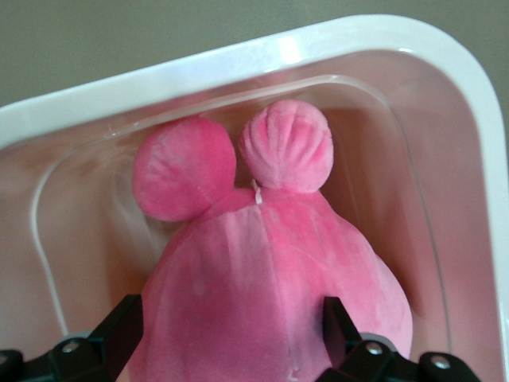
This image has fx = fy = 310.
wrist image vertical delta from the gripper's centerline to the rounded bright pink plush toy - up: 19 mm
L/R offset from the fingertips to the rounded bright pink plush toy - right: 3 mm
